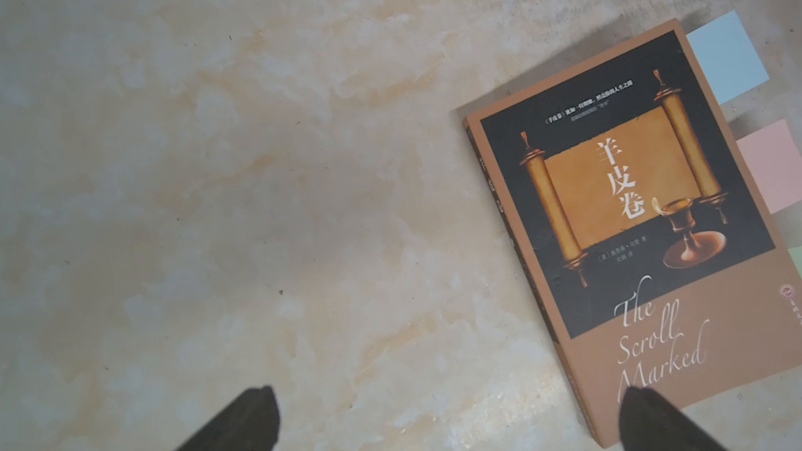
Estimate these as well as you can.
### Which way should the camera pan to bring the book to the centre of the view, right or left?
Right

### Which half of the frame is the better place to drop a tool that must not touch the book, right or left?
Left

